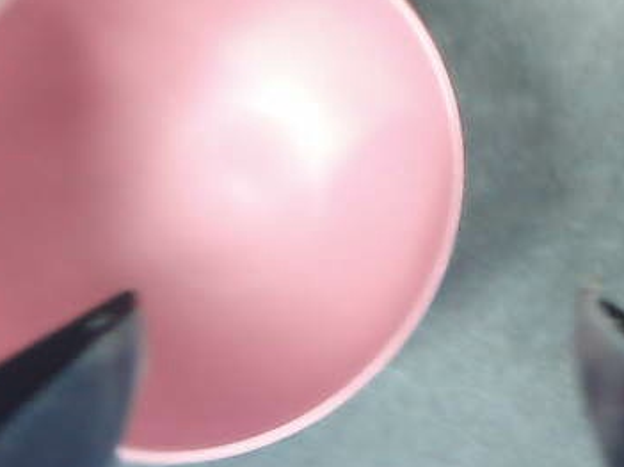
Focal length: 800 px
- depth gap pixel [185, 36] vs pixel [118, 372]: 14.2 cm
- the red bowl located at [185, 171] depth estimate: 28.5 cm
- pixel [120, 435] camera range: 12.5 cm
